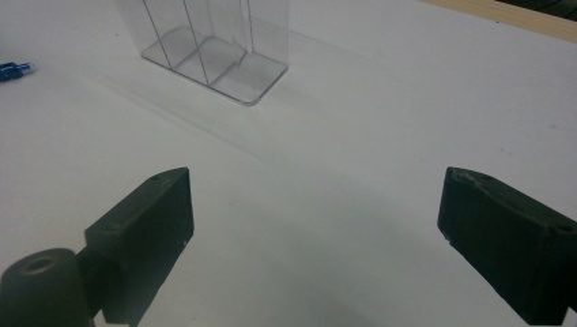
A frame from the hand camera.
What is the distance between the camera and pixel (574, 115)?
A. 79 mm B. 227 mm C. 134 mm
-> B
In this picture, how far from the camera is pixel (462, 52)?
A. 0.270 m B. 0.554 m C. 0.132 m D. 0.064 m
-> A
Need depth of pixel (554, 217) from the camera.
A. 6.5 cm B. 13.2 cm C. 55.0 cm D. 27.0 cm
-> A
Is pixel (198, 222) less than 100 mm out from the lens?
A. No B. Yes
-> A
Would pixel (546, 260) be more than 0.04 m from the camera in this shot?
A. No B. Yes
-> B
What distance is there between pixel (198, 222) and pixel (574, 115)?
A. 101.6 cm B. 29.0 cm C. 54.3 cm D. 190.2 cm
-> B
